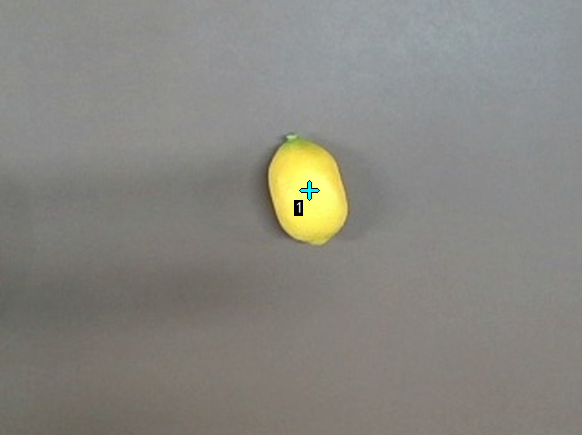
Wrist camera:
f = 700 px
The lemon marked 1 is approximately 59 mm in width.
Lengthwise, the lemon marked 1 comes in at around 92 mm.
